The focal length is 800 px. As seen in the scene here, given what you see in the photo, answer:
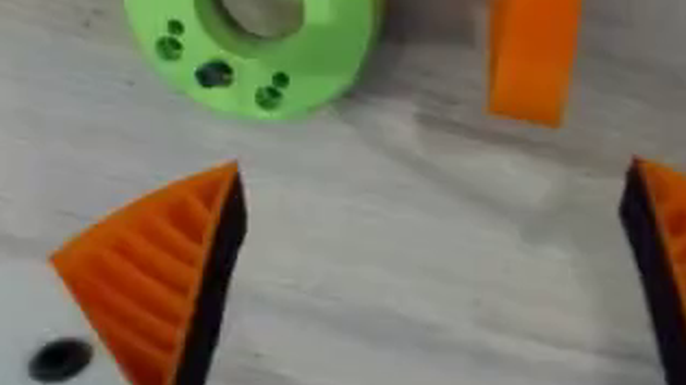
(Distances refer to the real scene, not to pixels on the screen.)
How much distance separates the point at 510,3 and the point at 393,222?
0.457ft

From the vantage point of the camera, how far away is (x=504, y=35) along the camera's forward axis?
0.21 m

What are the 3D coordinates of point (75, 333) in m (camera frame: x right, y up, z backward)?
(-0.051, -0.027, -0.162)

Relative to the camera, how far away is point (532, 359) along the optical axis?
0.36m

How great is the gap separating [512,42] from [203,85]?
0.410 ft

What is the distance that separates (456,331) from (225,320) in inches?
4.14

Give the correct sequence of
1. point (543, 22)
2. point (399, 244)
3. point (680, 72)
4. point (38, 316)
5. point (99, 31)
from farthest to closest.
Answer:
point (399, 244) > point (99, 31) > point (680, 72) > point (543, 22) > point (38, 316)

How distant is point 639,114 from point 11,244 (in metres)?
0.27

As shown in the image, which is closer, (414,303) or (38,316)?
(38,316)

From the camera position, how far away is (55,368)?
15.4cm

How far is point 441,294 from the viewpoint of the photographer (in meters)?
0.35

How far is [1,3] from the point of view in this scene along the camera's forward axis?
308mm

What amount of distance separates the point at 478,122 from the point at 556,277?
0.263ft

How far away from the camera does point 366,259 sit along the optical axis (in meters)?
0.34

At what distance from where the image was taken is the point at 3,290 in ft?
0.57

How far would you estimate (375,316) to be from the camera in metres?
0.36

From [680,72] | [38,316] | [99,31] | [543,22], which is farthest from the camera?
[99,31]

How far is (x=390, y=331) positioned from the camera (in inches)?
14.27

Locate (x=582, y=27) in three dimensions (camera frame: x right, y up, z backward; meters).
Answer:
(0.086, 0.059, -0.276)

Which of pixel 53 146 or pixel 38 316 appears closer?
pixel 38 316

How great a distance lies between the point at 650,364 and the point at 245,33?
0.746ft

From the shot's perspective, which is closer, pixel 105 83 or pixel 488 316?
pixel 105 83

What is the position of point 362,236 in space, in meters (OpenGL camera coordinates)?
(0.009, -0.018, -0.338)
